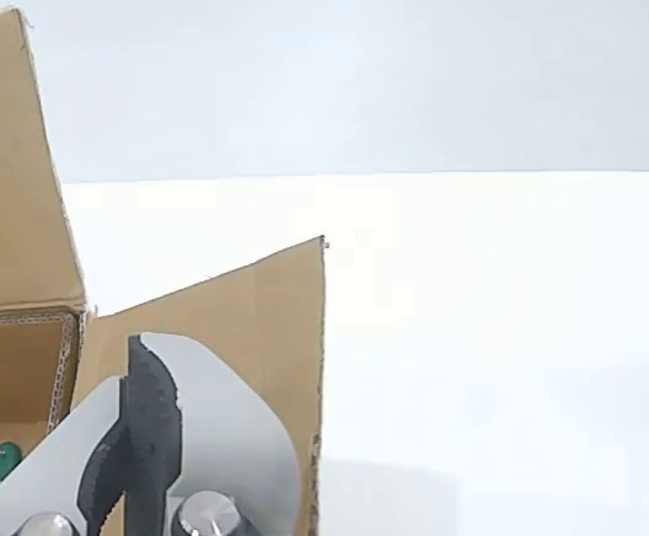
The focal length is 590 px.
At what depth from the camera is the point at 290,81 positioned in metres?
1.37

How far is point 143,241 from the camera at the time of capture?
46.1 cm

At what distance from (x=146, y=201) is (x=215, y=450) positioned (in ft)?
1.37

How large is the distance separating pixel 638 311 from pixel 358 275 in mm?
157

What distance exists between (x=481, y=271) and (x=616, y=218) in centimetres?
8.2

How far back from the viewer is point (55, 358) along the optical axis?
261mm

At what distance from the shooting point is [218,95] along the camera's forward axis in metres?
1.39

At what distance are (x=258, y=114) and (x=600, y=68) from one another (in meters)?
0.62

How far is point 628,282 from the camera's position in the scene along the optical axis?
396mm

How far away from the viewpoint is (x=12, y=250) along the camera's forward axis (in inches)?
8.97

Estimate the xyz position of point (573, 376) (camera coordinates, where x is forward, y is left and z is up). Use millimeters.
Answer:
(371, -134, -62)

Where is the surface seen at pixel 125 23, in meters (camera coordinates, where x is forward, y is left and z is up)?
(1.577, 0.516, 0.642)

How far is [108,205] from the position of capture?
48.4 cm

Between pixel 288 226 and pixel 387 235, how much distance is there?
6.9 centimetres

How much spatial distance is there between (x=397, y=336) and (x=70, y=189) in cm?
30.5

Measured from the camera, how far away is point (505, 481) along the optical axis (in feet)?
1.13

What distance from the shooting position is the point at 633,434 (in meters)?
0.35

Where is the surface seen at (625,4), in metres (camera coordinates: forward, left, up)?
(1.336, -0.532, 0.474)
